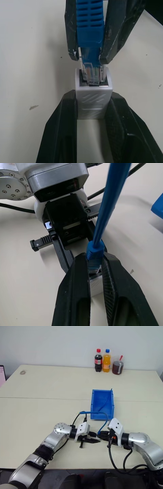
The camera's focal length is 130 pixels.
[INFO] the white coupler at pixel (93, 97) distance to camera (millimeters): 77
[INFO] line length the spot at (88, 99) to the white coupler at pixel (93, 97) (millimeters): 4
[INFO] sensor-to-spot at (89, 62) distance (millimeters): 70
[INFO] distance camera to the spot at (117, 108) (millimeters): 71
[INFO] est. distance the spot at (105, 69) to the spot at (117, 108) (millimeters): 22
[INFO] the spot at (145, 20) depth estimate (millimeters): 207
